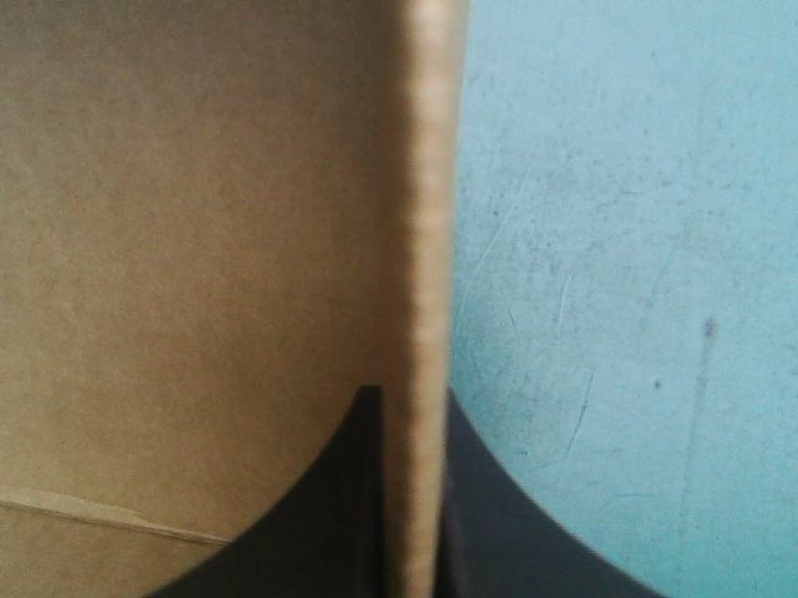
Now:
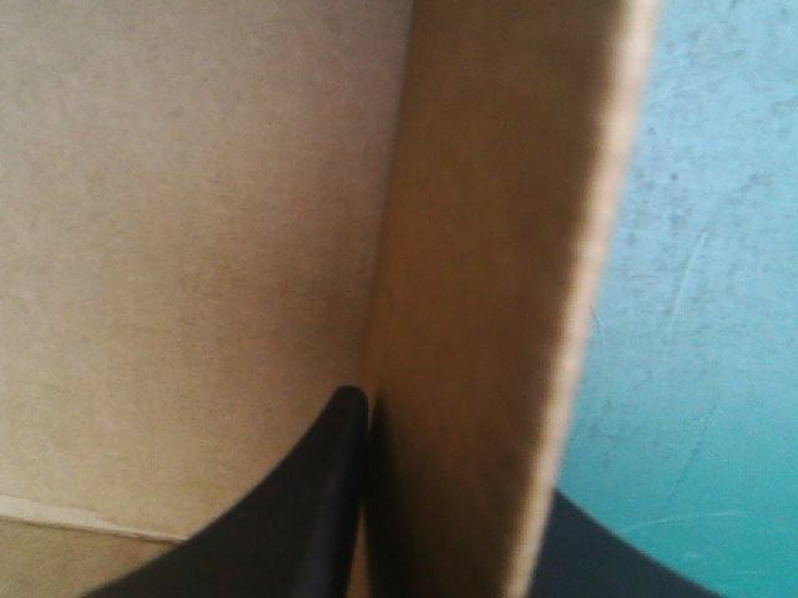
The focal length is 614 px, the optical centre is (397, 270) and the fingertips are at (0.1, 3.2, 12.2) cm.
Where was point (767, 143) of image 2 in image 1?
[598, 225]
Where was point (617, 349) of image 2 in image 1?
[529, 343]
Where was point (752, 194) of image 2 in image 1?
[593, 252]
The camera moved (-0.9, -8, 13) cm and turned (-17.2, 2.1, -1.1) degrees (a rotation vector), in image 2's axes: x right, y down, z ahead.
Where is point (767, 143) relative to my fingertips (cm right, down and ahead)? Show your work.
Match in image 1: (598, 225)
Lens distortion: small
With the camera's turn undone = (598, 225) rotated by (17.2, -2.1, 1.1) degrees = (589, 35)
Shift in x = 589 - 767 = -178 px
Pixels from centre = 589 - 397 = 192 px
Depth = (focal length * move right - pixels from centre * move ahead) / shift = (614 * (-0.9) - 192 * 13) / (-178) = (-552.6 - 2496) / (-178) = -3048.6 / (-178) = 17.1 cm
Right of the camera = (x - centre x) * depth / focal length = (767 - 397) * 17.1 / 614 = 10.3 cm
Down from the camera = (y - centre y) * depth / focal length = (143 - 270) * 17.1 / 614 = -3.5 cm
Offset = (right, down, depth) - fingertips = (10.3, -3.5, 17.1) - (0.1, 3.2, 12.2) = (10.2, -6.7, 4.9) cm
Would the fingertips close on that exact spot? no
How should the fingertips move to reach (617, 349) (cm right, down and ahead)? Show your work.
Match in image 1: (529, 343)
Lens distortion: small
With the camera's turn undone = (529, 343) rotated by (17.2, -2.1, 1.1) degrees = (507, 160)
Shift in y = 160 - 349 = -189 px
Pixels from centre = 160 - 270 = -110 px
Depth = (focal length * move down - pixels from centre * move ahead) / shift = (614 * (-8) - (-110) * 13) / (-189) = (-4912 - (-1430)) / (-189) = -3482 / (-189) = 18.4 cm
Right of the camera = (x - centre x) * depth / focal length = (617 - 397) * 18.4 / 614 = 6.6 cm
Down from the camera = (y - centre y) * depth / focal length = (349 - 270) * 18.4 / 614 = 2.4 cm
Offset = (right, down, depth) - fingertips = (6.6, 2.4, 18.4) - (0.1, 3.2, 12.2) = (6.5, -0.8, 6.2) cm
Would the fingertips close on that exact spot? no
